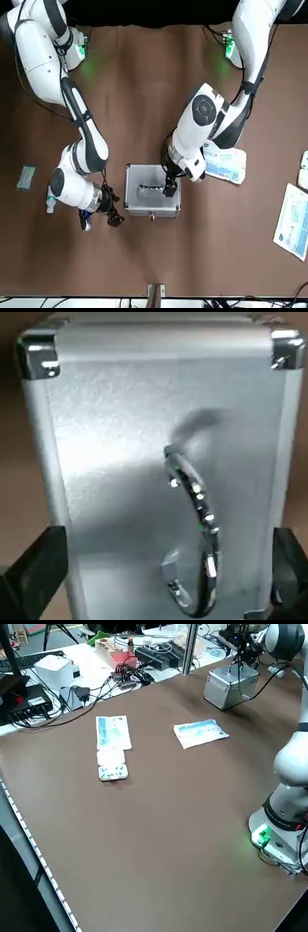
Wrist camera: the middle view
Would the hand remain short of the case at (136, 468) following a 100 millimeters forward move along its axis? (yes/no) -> No.
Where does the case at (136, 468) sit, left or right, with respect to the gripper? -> left
